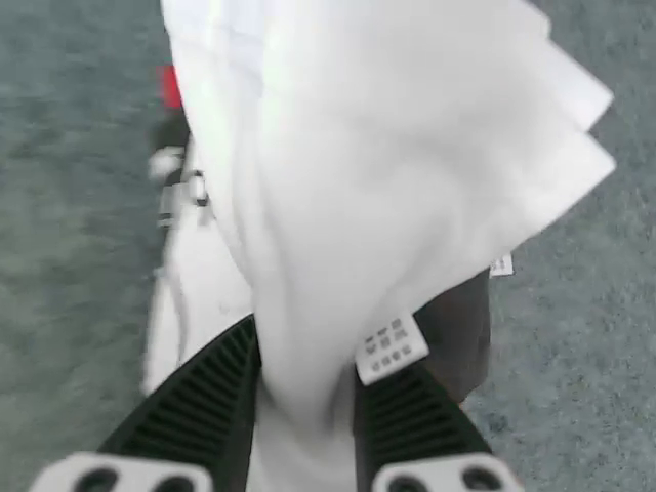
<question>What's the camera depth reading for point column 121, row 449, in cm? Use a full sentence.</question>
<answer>From the viewpoint of this photo, point column 121, row 449 is 7.7 cm away.</answer>
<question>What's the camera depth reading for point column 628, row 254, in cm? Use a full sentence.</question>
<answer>From the viewpoint of this photo, point column 628, row 254 is 32.1 cm away.</answer>
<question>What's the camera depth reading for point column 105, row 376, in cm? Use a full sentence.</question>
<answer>From the viewpoint of this photo, point column 105, row 376 is 25.1 cm away.</answer>
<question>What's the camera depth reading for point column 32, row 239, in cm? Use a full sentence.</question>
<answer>From the viewpoint of this photo, point column 32, row 239 is 24.2 cm away.</answer>
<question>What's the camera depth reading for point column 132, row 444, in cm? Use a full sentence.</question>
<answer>From the viewpoint of this photo, point column 132, row 444 is 7.9 cm away.</answer>
